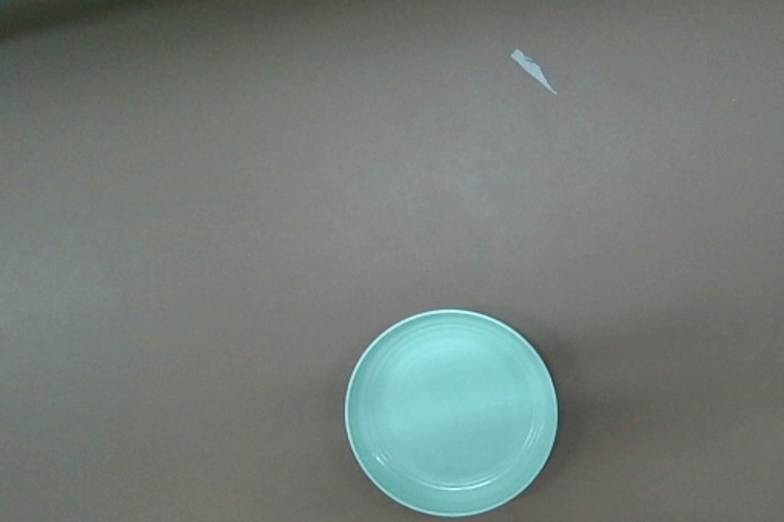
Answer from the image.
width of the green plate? 19.8cm
